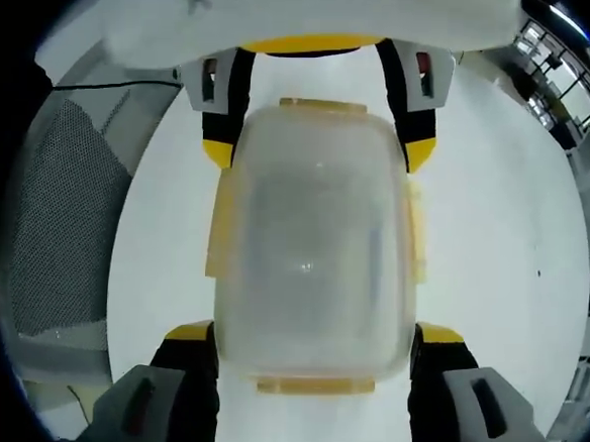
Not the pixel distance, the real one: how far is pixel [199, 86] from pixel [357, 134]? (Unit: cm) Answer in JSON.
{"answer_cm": 9.9}
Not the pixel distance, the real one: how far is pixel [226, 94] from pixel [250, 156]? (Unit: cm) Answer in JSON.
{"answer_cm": 4.8}
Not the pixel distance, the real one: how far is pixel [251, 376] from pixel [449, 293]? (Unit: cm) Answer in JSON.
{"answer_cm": 18.8}
